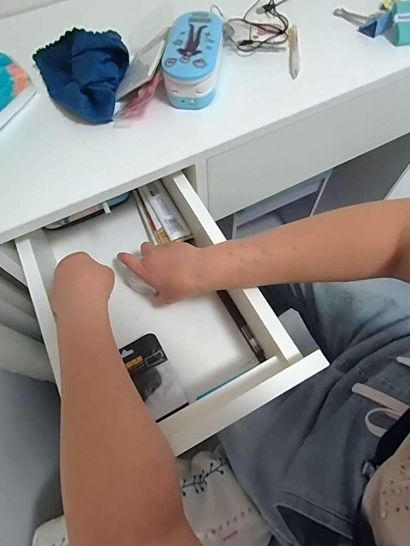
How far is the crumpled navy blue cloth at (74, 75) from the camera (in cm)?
47.0
